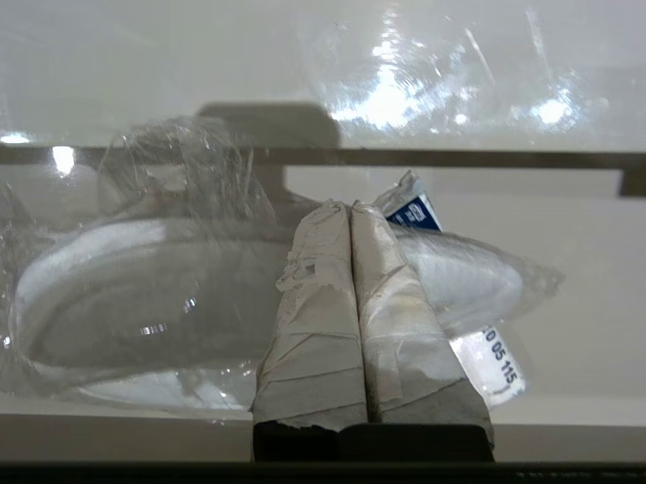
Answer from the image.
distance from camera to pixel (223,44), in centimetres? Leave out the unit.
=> 31.5
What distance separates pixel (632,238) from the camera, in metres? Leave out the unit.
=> 0.360
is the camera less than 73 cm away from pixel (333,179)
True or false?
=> true
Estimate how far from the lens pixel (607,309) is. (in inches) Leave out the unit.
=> 14.8
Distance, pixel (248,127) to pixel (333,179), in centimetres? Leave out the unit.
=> 7.7
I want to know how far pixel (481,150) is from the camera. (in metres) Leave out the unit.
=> 0.339
